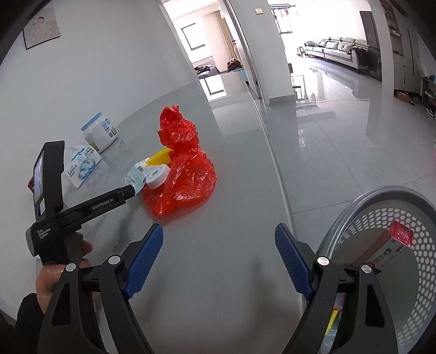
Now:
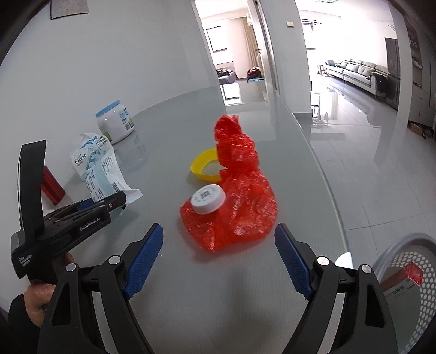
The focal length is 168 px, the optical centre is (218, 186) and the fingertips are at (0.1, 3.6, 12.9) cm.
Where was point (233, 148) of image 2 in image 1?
[171, 132]
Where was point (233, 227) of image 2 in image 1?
[173, 194]
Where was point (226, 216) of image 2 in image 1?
[168, 186]
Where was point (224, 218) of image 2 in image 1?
[167, 188]
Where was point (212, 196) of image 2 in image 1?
[159, 172]
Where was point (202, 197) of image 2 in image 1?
[153, 175]
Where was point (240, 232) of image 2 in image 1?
[179, 198]
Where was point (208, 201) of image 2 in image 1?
[155, 177]
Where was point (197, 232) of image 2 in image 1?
[152, 204]
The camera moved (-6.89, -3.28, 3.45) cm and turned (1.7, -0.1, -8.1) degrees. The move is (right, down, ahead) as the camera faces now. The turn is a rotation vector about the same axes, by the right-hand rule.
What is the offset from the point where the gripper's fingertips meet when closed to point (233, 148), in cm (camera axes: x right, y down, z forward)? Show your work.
In image 1: (171, 132)
Lens distortion: small
With the camera's turn undone = (171, 132) rotated by (-1.7, 0.1, 8.1) degrees = (179, 131)
Parallax in x = 179 - 233 = -54 px
Pixels from centre = 179 - 218 = -39 px
Depth = (focal length * move right - pixels from centre * move ahead) / parallax = (168 * (-6.89) - (-39) * 3.45) / (-54) = (-1157.52 - (-134.55)) / (-54) = -1022.97 / (-54) = 18.9 cm
Right of the camera = (x - centre x) * depth / focal length = (233 - 218) * 18.9 / 168 = 1.7 cm
Down from the camera = (y - centre y) * depth / focal length = (148 - 186) * 18.9 / 168 = -4.3 cm
Offset = (right, down, depth) - fingertips = (1.7, -4.3, 18.9) - (0.1, 3.6, 12.9) = (1.6, -7.9, 6.0) cm
Between the fingers? no
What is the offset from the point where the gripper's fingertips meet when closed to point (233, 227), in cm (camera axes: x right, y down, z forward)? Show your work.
In image 1: (173, 194)
Lens distortion: small
With the camera's turn undone = (173, 194) rotated by (-1.7, 0.1, 8.1) degrees = (172, 193)
Parallax in x = 172 - 233 = -61 px
Pixels from centre = 172 - 218 = -46 px
Depth = (focal length * move right - pixels from centre * move ahead) / parallax = (168 * (-6.89) - (-46) * 3.45) / (-61) = (-1157.52 - (-158.7)) / (-61) = -998.82 / (-61) = 16.4 cm
Right of the camera = (x - centre x) * depth / focal length = (233 - 218) * 16.4 / 168 = 1.5 cm
Down from the camera = (y - centre y) * depth / focal length = (227 - 186) * 16.4 / 168 = 4.0 cm
Offset = (right, down, depth) - fingertips = (1.5, 4.0, 16.4) - (0.1, 3.6, 12.9) = (1.4, 0.4, 3.5) cm
Between the fingers? no
